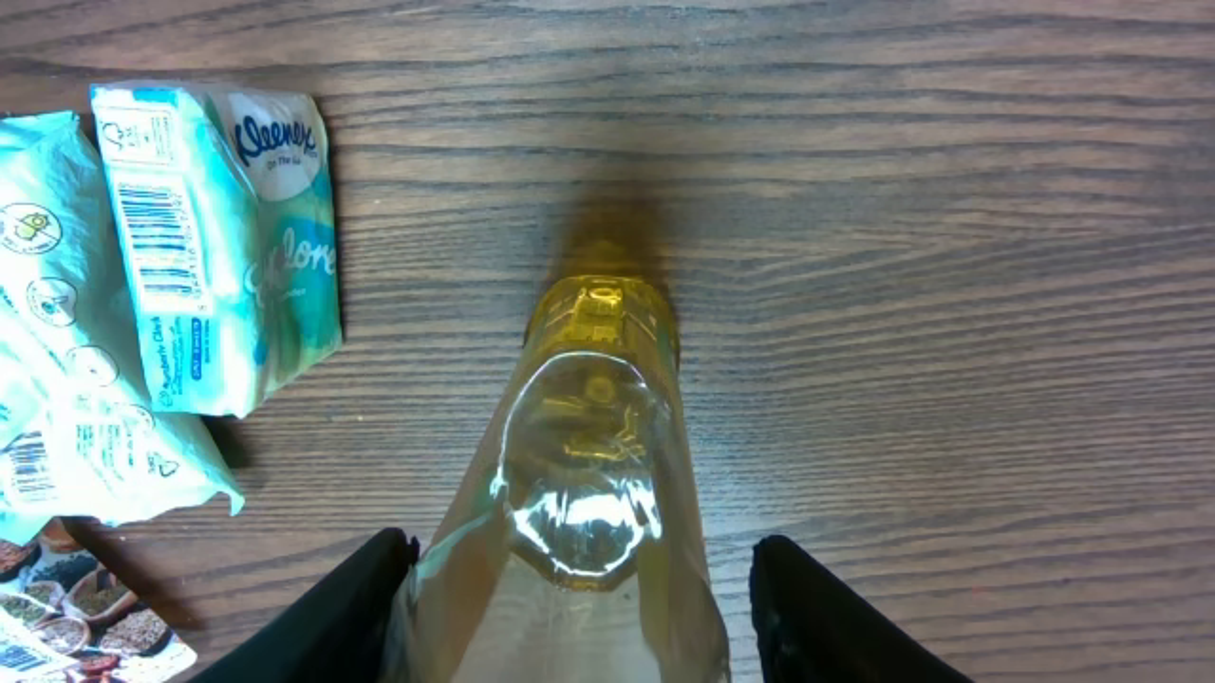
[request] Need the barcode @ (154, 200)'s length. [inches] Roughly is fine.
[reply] Roughly 1 inch at its longest.
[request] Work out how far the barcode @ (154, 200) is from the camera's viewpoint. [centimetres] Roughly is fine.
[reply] It's about 13 centimetres away.
